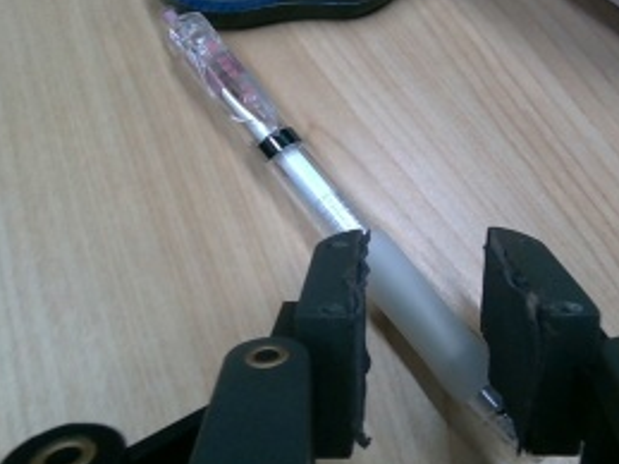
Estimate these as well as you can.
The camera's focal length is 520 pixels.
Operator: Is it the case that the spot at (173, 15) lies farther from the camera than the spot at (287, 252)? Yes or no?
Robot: Yes
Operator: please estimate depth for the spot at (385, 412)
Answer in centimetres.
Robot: 10.1 cm
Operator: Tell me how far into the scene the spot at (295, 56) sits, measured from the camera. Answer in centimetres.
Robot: 15.6 cm
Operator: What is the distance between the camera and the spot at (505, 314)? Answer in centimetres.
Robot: 7.8 cm
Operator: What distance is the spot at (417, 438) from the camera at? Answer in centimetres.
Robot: 9.8 cm
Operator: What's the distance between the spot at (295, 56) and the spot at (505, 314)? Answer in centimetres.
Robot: 10.7 cm
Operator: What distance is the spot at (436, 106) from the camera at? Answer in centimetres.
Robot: 14.2 cm
